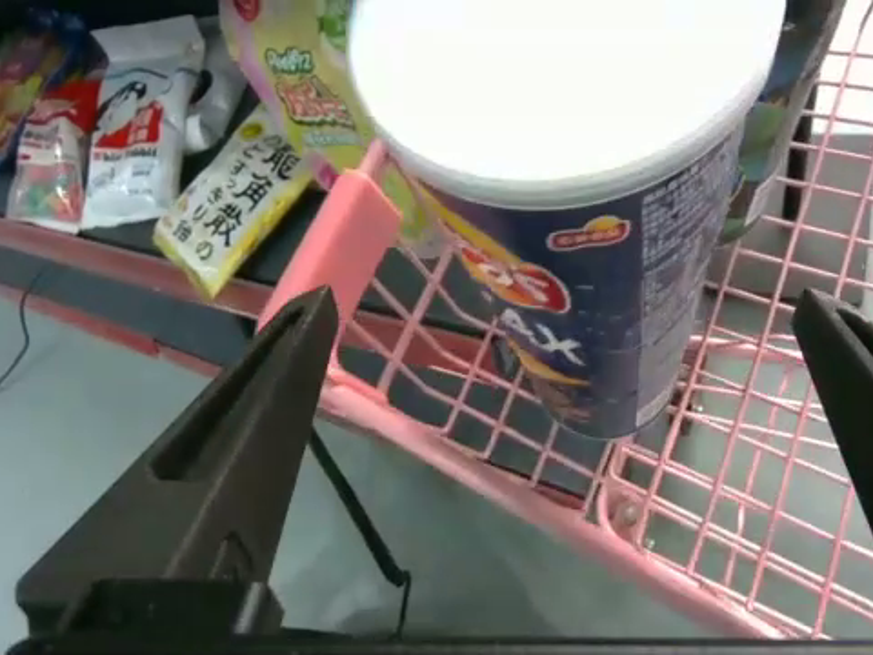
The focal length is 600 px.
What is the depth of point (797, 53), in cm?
18.3
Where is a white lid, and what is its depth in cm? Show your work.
Pixel: (546, 100)
Endpoints: (364, 104), (750, 104)
Size in pixels = 750 - 364 = 386 px
Physical size: about 5.7 cm
Depth = focal length * physical size / size in pixels = 600 * 5.7 / 386 = 8.9 cm
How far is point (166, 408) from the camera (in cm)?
113.3
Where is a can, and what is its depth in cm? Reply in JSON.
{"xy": [559, 135], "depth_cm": 8.2}
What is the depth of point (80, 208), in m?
0.632
